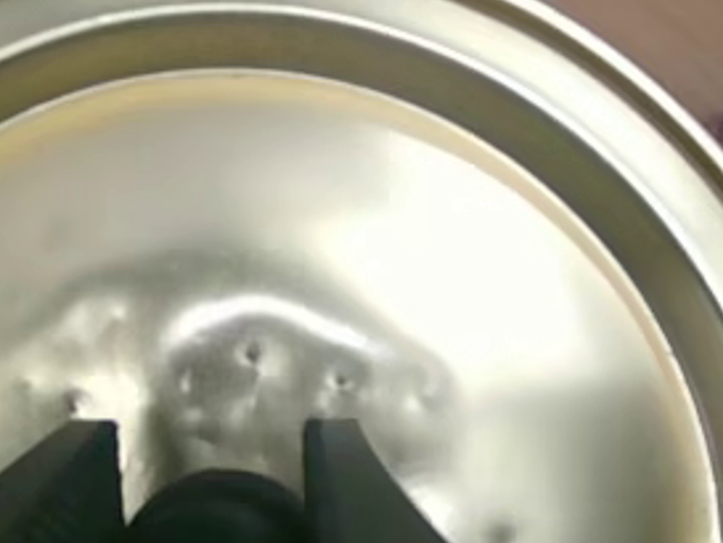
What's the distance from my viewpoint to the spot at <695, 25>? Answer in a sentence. The spot at <695, 25> sits 0.377 metres from the camera.
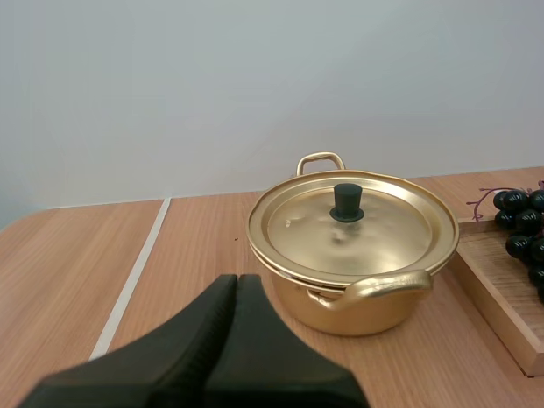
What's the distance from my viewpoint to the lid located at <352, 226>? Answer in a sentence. The lid located at <352, 226> sits 0.264 metres from the camera.
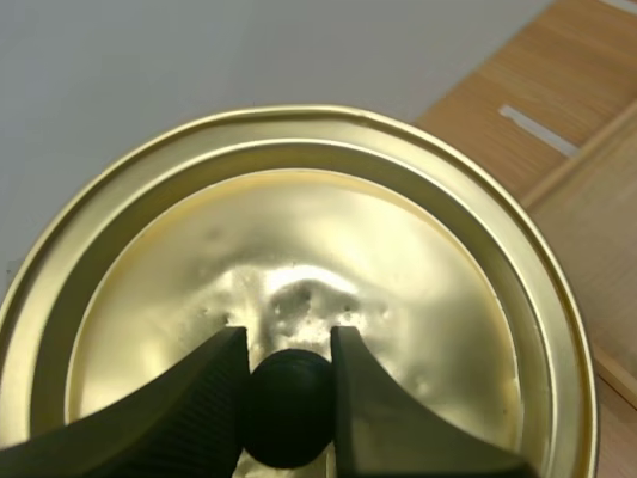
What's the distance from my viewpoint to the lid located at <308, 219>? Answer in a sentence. The lid located at <308, 219> sits 0.150 metres from the camera.
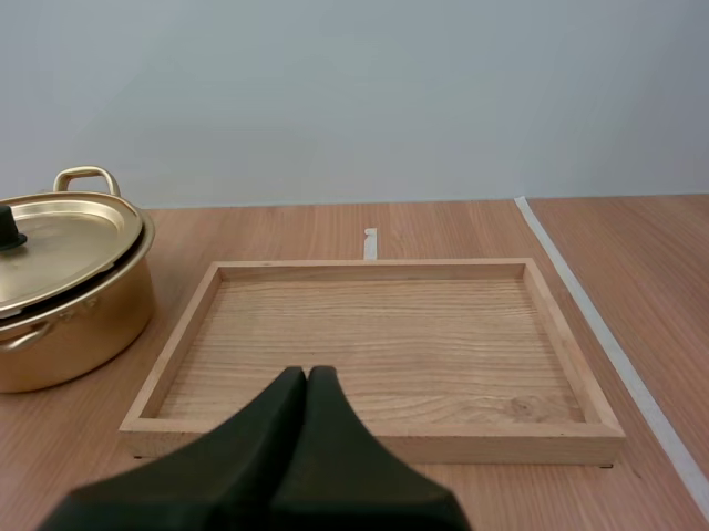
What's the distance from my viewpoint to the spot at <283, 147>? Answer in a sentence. The spot at <283, 147> sits 0.446 metres from the camera.
